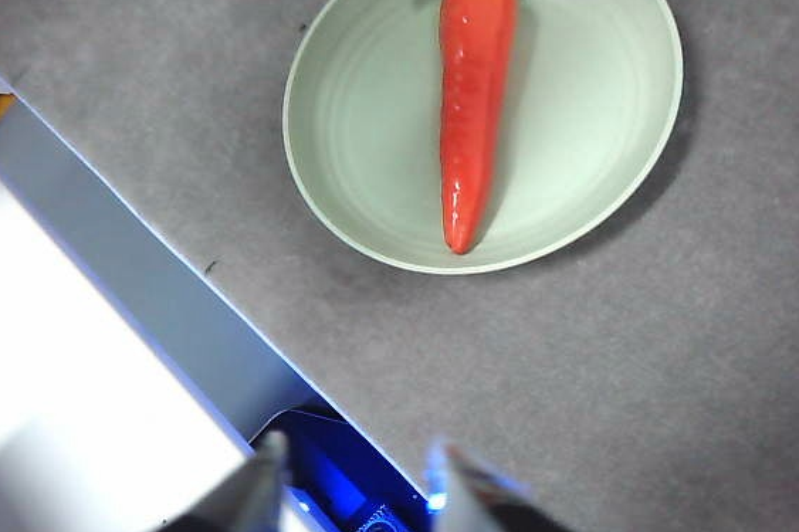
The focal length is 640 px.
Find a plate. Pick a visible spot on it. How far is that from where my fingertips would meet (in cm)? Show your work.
Where the fingertips would meet: at (359, 454), depth: about 13.4 cm
Plate: at (562, 148), depth: about 32.3 cm
Ahead = object depth - fingertip depth = 32.3 - 13.4 = 18.9 cm
Right of the fingertips: about 10.2 cm
Down from the fingertips: about -11.8 cm
Straight-line distance = sqrt(ahead^2 + right^2 + down^2) = sqrt(18.9^2 + 10.2^2 + (-11.8)^2) = 24.5 cm
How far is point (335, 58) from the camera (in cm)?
36.4
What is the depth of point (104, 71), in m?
0.422
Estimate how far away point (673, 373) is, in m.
0.287
